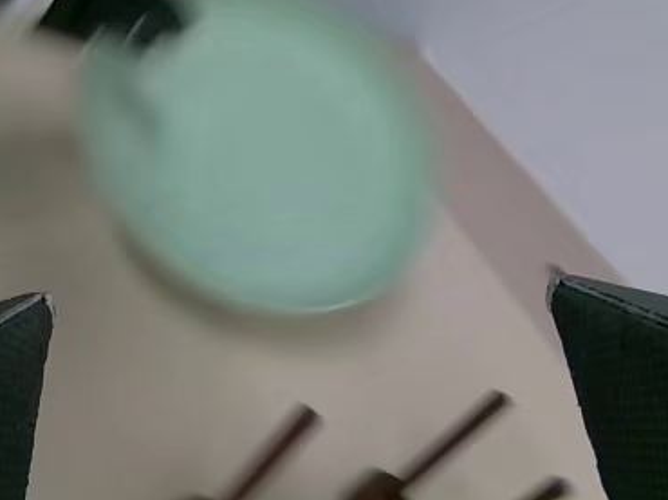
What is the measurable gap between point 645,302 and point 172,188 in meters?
0.278

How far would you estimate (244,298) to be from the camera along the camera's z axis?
1.078 ft

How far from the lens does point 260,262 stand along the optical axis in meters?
0.349

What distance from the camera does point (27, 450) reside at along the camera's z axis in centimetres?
8.7

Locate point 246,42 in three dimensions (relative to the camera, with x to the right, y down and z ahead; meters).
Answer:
(-0.049, -0.115, 0.395)

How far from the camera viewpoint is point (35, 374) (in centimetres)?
9.1

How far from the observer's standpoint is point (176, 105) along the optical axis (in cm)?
36.2

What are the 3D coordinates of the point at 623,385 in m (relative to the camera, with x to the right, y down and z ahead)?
(0.034, 0.016, 0.089)

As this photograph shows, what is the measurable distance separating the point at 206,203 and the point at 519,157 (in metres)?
0.413

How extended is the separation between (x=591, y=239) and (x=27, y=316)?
23.80 inches

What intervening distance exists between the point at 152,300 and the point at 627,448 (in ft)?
0.864

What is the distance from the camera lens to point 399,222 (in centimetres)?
41.1

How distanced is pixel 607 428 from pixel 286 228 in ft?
0.931

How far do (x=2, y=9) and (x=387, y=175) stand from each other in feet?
0.799

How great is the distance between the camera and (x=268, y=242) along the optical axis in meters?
0.357

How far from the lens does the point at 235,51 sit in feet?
1.281

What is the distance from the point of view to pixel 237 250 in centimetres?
34.5

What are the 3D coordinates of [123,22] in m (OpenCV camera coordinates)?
(-0.083, -0.090, 0.274)
